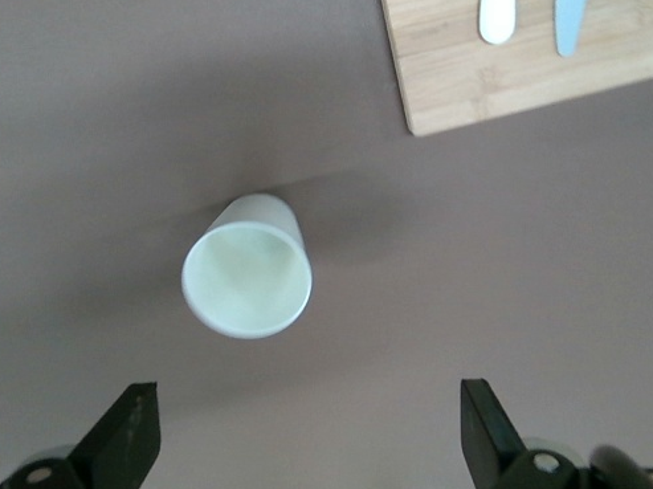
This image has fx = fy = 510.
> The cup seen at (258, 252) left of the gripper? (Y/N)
Y
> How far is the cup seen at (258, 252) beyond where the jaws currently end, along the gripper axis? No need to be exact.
about 0.21 metres
